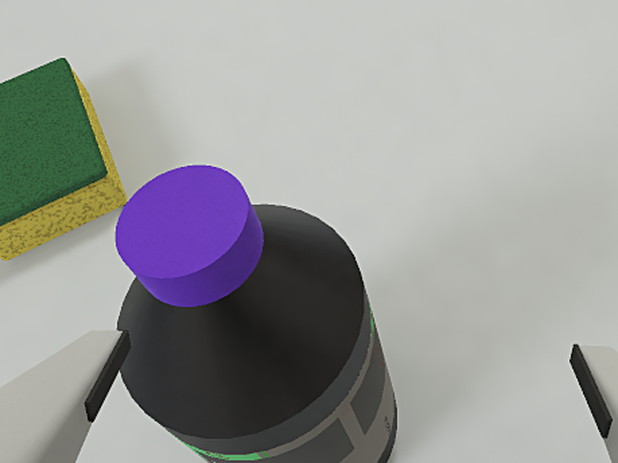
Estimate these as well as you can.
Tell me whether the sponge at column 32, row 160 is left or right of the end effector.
left
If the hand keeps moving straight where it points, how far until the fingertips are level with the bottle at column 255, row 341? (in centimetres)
2.5
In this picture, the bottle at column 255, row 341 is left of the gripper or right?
left
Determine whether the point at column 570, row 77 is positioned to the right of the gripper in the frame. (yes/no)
Yes.
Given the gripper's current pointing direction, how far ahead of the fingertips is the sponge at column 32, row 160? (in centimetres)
20.1
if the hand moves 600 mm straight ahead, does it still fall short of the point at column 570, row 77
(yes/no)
No.
